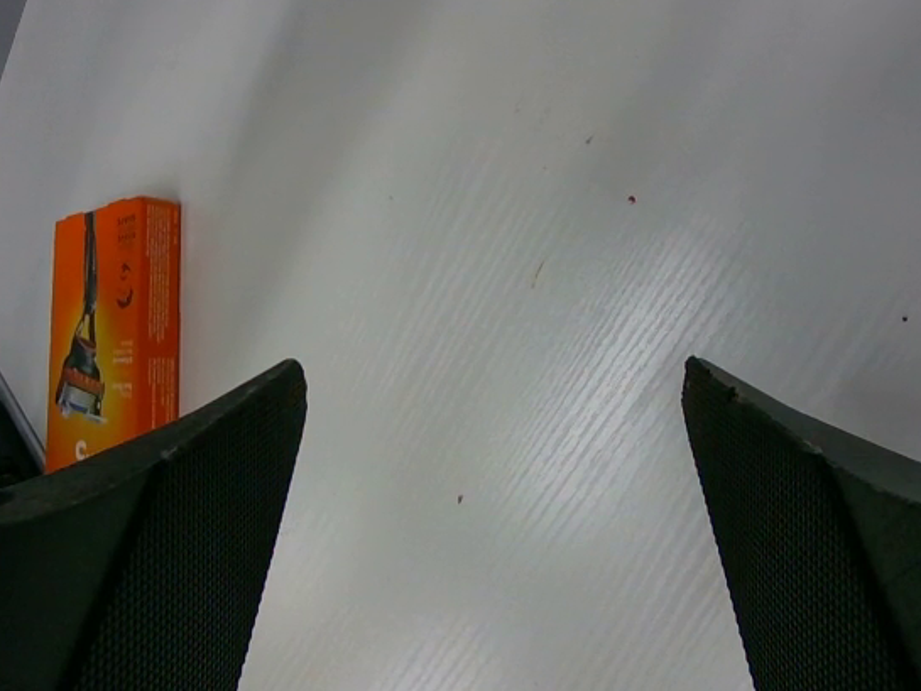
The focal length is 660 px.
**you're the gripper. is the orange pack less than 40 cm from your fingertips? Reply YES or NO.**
YES

